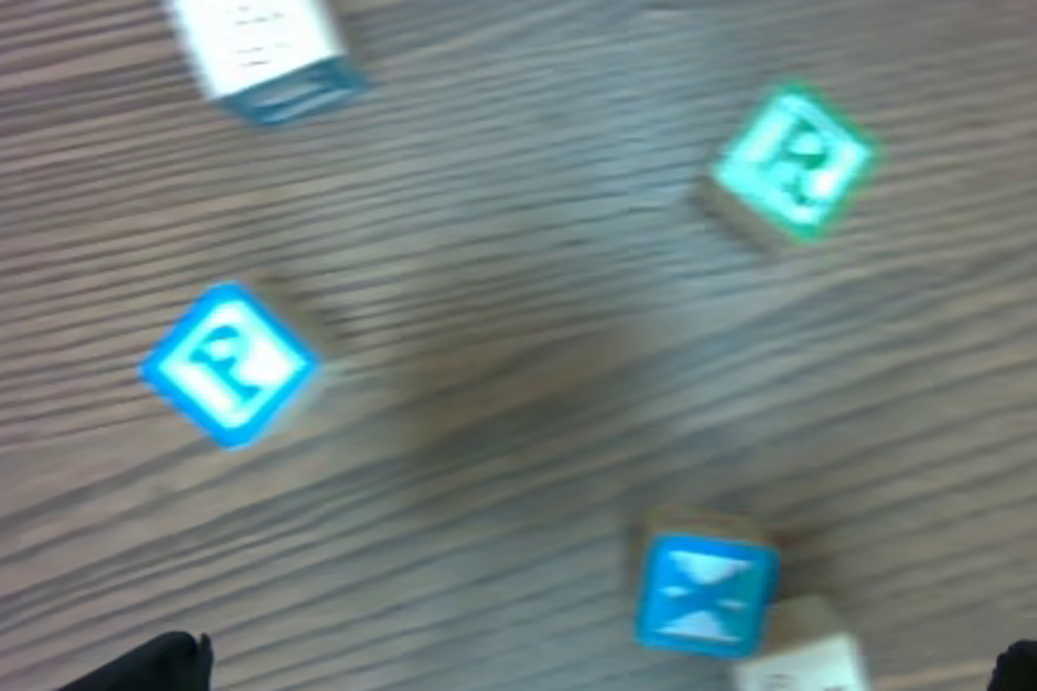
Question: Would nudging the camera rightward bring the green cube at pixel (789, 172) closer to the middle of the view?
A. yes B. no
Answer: A.

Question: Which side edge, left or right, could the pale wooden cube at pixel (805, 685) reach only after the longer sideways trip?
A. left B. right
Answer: A.

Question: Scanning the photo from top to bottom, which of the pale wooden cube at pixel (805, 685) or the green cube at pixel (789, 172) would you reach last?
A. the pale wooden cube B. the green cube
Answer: A.

